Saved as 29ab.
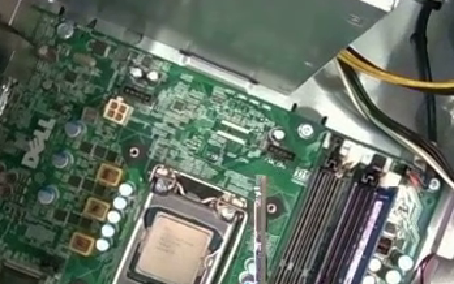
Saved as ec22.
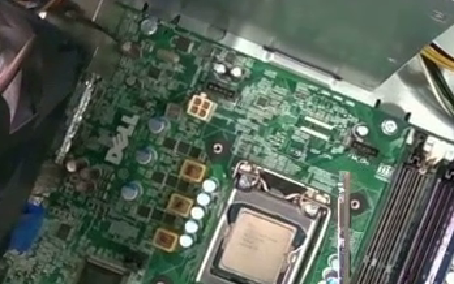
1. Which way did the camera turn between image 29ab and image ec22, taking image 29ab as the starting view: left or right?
left
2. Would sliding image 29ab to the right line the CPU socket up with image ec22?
yes
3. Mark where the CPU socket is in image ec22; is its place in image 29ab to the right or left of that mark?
left
